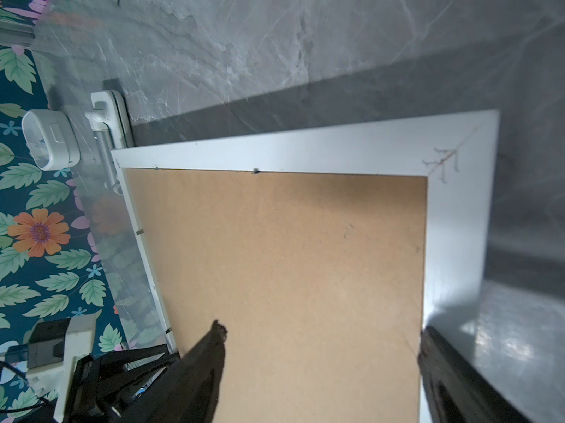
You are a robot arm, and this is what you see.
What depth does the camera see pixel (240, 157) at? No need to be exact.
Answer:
approximately 15 centimetres
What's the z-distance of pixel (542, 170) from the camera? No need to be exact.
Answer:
approximately 7 centimetres
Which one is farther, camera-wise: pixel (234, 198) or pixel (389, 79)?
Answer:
pixel (234, 198)
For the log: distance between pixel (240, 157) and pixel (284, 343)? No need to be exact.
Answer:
approximately 12 centimetres
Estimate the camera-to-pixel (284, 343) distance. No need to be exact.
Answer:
approximately 17 centimetres
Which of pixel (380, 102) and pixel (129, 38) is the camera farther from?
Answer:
pixel (129, 38)
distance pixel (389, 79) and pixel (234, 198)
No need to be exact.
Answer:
approximately 12 centimetres
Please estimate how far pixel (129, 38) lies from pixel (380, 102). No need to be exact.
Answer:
approximately 27 centimetres
